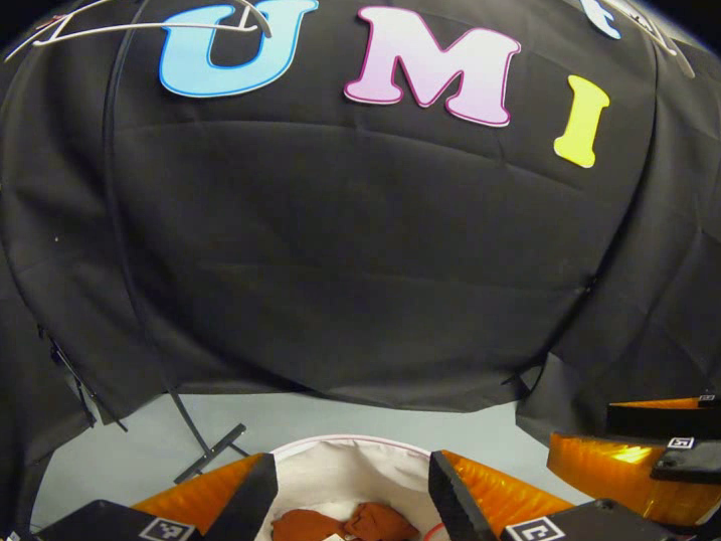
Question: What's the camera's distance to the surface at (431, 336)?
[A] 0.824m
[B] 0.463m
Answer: A

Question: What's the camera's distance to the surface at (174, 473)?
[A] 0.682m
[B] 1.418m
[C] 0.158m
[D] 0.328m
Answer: A

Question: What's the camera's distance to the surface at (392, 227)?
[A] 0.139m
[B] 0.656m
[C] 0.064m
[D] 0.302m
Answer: B

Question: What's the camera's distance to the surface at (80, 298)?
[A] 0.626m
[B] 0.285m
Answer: A

